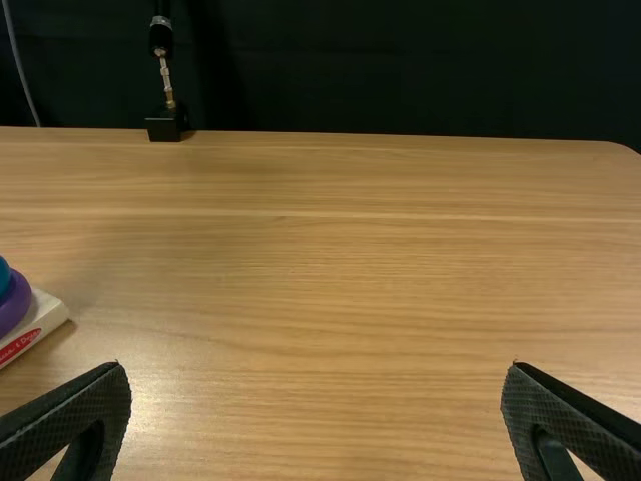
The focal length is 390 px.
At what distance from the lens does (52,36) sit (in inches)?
26.48

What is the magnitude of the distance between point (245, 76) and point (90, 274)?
48.0 centimetres

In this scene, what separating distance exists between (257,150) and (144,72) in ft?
1.057

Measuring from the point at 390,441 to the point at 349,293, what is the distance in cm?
12.4

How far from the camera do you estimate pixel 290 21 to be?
63.1 centimetres

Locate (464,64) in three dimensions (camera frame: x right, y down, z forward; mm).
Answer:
(251, -298, 646)

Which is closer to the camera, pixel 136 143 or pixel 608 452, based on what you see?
pixel 608 452

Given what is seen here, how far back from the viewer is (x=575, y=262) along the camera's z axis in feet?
1.189

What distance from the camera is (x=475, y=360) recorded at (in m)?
0.271

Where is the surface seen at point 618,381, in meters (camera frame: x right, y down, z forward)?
(0.205, 0.094, 0.259)

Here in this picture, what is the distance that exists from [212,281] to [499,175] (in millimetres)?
386

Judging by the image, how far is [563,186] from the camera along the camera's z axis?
1.579 feet

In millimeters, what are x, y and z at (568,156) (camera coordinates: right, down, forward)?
(367, -124, 556)

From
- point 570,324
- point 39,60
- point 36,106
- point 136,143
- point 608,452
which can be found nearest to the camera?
point 608,452

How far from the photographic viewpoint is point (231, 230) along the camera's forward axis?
39.0 centimetres

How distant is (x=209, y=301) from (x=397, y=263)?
16.7 centimetres

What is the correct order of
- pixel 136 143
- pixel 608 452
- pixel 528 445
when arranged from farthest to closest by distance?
pixel 136 143, pixel 528 445, pixel 608 452

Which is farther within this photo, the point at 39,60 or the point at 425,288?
the point at 39,60

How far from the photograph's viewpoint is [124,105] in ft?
2.402

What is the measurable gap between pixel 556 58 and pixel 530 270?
0.475 m

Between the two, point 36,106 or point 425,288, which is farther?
point 36,106

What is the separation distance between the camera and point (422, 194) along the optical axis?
45.7 cm

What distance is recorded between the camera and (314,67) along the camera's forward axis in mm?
668
